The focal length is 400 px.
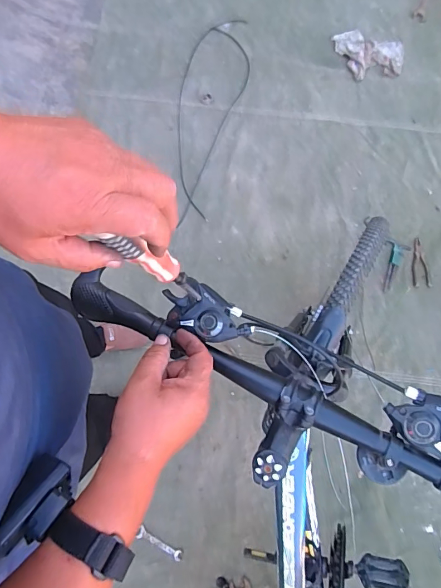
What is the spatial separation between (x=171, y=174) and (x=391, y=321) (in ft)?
2.897

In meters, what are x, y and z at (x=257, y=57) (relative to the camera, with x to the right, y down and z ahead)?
(0.132, -0.845, 1.420)

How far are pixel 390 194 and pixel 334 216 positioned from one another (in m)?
0.190

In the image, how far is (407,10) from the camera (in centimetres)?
139.9

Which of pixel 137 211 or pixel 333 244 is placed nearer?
pixel 137 211

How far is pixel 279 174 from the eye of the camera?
1337mm

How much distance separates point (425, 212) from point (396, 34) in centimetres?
67.3

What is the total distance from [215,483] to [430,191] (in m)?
1.116

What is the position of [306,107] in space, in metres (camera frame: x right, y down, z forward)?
(0.299, -0.647, 1.382)

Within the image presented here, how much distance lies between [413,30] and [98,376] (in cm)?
158.3

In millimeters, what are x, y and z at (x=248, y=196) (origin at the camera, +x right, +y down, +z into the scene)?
(92, -325, 1331)

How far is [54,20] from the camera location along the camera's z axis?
154.3 cm

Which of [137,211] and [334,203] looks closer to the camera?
[137,211]

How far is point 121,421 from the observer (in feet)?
1.104

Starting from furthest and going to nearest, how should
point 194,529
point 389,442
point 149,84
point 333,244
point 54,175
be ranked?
point 149,84, point 333,244, point 194,529, point 389,442, point 54,175

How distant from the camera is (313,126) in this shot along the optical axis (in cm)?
137.1

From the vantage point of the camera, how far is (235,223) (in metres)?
1.328

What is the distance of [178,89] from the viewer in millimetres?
1426

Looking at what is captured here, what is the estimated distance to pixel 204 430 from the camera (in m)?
1.146

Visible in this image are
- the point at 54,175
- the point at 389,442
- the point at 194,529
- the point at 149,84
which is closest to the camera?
the point at 54,175

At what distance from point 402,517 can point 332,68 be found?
1460 millimetres

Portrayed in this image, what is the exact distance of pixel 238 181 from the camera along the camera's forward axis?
1.341 meters

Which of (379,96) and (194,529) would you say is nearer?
(194,529)
